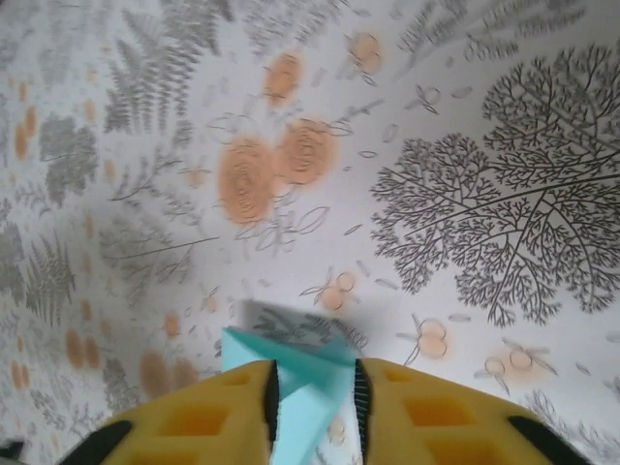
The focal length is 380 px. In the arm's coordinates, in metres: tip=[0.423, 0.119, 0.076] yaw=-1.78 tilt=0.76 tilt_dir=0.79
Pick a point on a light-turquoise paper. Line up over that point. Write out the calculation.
Light-turquoise paper: at (315, 380)
Where the gripper would land: (424, 315)
Offset right in the picture: about -0.042 m
Offset up in the picture: about -0.030 m
Picture right, in the arm's axes = (cos(yaw), sin(yaw)) = (cos(-1.78), sin(-1.78)) = (-0.208, -0.978)
Picture up, in the arm's axes = (-sin(yaw), cos(yaw)) = (0.978, -0.208)
Move = offset right * picture right + offset up * picture up = -0.042 * (-0.208, -0.978) + (-0.030) * (0.978, -0.208) = (-0.021, 0.047) m
New position = tip + move = (0.423, 0.119) + (-0.021, 0.047) = (0.402, 0.166) m
Distance to move = sqrt((-0.021)^2 + 0.047^2) = 0.051 m
Already lined up (within 0.02 m)? 0.051 >= 0.02, so no
